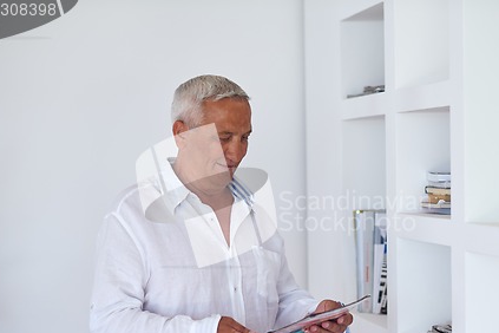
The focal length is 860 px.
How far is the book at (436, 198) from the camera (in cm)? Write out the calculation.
Edge pixels: (426, 198), (450, 199)
True size ≈ 7.7 cm
Apparent size = √((450 - 426)² + (199 - 198)²) = 24 px
Distance = focal length · true size / apparent size = 860 · 7.7 / 24 = 275.9 cm
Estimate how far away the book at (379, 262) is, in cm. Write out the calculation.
Edge pixels: (379, 210), (379, 313)
True size ≈ 37.2 cm
Apparent size = 313 - 210 = 103 px
Distance = focal length · true size / apparent size = 860 · 37.2 / 103 = 310.6 cm
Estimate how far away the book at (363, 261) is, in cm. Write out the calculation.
Edge pixels: (364, 210), (364, 312)
True size ≈ 37.7 cm
Apparent size = 312 - 210 = 102 px
Distance = focal length · true size / apparent size = 860 · 37.7 / 102 = 317.9 cm
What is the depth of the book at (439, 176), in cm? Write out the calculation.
Edge pixels: (427, 177), (451, 178)
True size ≈ 7.7 cm
Apparent size = √((451 - 427)² + (178 - 177)²) = 24 px
Distance = focal length · true size / apparent size = 860 · 7.7 / 24 = 275.9 cm
